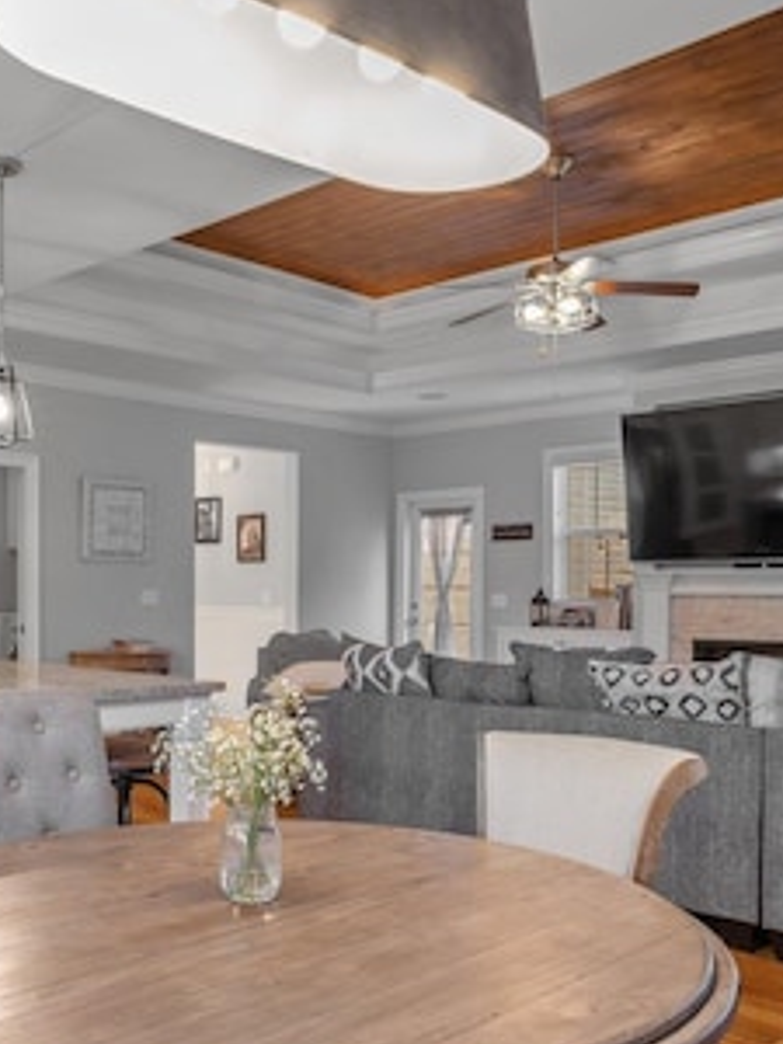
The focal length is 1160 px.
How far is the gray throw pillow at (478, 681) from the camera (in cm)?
433.2
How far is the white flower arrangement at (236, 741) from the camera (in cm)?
160.0
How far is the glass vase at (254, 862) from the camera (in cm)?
159.3
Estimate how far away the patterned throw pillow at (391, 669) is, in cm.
459.4
